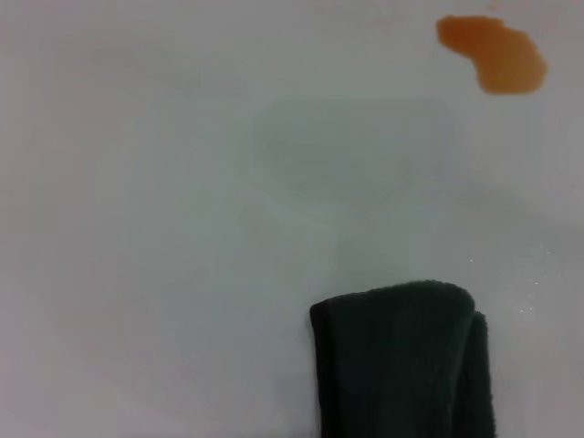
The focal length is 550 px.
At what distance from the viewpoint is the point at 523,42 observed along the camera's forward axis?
1.036 ft

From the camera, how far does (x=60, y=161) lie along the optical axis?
0.281 metres

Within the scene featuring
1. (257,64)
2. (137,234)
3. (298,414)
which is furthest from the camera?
(257,64)

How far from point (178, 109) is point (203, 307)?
114mm

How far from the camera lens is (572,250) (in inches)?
9.95

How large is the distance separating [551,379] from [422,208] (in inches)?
3.54

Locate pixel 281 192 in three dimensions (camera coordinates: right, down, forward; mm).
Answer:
(-2, -14, 270)

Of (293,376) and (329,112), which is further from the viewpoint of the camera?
(329,112)

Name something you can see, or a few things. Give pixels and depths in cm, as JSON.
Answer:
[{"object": "puddle", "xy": [493, 54], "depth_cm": 31.2}]

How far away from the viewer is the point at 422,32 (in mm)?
321

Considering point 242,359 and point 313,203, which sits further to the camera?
point 313,203

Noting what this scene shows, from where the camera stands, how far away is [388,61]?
31.1 cm

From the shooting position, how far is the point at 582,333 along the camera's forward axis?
0.769ft

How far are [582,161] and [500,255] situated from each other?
71 mm

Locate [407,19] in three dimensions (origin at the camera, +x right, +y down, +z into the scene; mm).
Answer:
(71, -118, 326)

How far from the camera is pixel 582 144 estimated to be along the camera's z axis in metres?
0.281

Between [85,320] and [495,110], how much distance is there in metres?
0.225

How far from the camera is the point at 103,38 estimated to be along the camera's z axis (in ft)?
1.060
